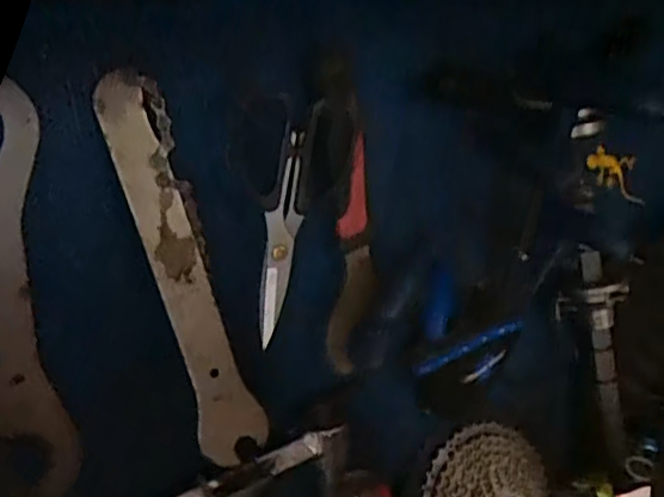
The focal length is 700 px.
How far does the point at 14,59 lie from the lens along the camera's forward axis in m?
0.392

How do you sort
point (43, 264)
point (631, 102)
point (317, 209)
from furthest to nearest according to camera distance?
point (631, 102), point (317, 209), point (43, 264)

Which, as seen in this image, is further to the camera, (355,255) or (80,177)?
(355,255)

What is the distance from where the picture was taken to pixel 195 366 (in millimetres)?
466

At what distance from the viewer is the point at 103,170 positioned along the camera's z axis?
16.98 inches

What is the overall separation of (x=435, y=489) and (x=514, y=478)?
0.080 meters

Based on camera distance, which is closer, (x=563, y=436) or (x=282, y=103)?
(x=282, y=103)

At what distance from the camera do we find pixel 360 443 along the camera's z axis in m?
0.601

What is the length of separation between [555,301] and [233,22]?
1.415 feet

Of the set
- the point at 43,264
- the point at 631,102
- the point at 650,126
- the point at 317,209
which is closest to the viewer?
the point at 43,264

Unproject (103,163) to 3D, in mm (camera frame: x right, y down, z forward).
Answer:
(-140, -52, 431)

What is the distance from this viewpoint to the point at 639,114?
2.257 feet

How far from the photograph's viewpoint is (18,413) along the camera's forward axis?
1.405 ft

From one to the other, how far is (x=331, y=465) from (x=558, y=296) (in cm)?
29.1

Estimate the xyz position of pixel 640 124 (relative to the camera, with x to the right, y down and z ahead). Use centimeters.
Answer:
(31.5, -12.6, 71.7)

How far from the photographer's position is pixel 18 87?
39.7 centimetres

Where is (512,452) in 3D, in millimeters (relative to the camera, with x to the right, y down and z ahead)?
(178, 200, 690)

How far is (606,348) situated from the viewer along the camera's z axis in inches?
27.68

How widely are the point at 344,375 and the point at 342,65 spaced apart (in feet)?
0.864

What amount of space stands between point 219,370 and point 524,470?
0.363 meters

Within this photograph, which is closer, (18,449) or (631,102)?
(18,449)

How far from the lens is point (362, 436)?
0.600 m

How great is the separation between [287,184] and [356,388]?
200 millimetres
